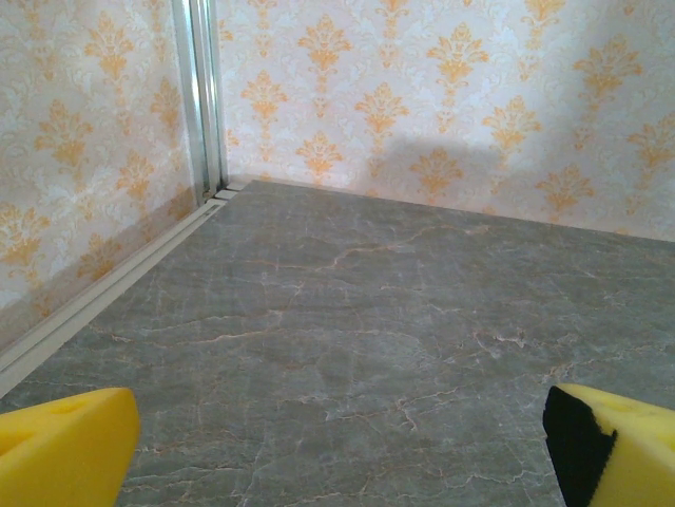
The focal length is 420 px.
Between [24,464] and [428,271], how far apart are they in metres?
0.329

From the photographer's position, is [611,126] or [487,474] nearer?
[487,474]

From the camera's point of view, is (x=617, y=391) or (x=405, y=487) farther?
(x=617, y=391)

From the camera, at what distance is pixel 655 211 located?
1.446 feet

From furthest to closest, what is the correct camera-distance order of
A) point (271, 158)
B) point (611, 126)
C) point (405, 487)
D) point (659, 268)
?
point (271, 158) > point (611, 126) > point (659, 268) > point (405, 487)

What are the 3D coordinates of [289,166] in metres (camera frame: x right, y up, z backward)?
(-0.055, 0.113, -0.533)

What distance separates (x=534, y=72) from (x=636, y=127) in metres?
0.116

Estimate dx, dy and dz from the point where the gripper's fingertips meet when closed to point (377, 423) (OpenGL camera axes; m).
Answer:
(0.024, -0.059, -0.138)

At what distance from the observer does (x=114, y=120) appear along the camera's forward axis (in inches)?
15.52

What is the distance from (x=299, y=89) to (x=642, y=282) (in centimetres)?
40.2

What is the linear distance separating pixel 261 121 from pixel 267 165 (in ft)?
0.180

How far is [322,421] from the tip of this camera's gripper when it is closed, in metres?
0.149

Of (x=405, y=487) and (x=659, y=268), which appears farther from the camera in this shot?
(x=659, y=268)

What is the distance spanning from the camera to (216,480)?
0.654 feet

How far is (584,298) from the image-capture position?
34.3 centimetres

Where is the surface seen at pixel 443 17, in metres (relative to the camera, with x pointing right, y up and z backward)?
(0.111, 0.237, -0.412)

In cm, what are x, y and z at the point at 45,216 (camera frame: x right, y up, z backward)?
(-23.9, 3.2, -34.4)

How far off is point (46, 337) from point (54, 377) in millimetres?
45

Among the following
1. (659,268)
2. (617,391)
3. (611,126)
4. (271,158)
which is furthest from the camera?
(271,158)

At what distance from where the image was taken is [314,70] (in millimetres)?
469

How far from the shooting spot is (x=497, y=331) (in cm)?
30.2

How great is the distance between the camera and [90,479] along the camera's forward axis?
79 millimetres

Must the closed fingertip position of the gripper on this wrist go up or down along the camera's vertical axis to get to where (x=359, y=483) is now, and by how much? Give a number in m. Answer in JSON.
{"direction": "down", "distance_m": 0.077}

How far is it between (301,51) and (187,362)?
36.3 cm

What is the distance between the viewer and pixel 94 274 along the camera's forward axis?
40.7 centimetres

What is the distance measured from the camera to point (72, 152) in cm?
35.7

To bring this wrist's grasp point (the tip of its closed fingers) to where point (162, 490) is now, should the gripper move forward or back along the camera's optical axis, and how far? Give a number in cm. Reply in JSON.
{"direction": "forward", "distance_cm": 10.0}
